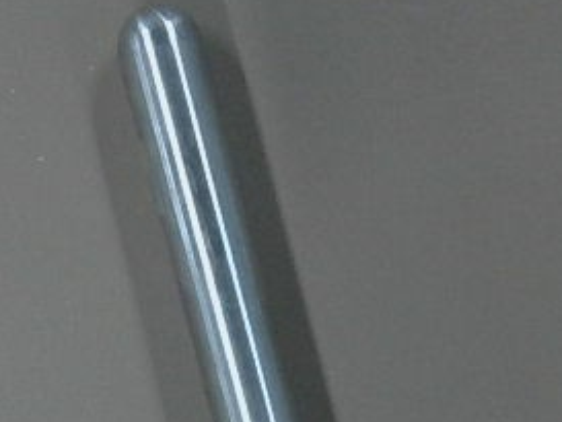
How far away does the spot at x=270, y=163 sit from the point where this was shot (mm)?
290 millimeters
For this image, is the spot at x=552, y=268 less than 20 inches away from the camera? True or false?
True
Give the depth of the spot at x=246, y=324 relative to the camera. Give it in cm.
27.0 centimeters
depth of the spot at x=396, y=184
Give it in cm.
29.7 centimeters
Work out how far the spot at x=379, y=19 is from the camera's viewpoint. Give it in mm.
296 millimeters
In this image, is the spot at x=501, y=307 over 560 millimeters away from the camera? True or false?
False
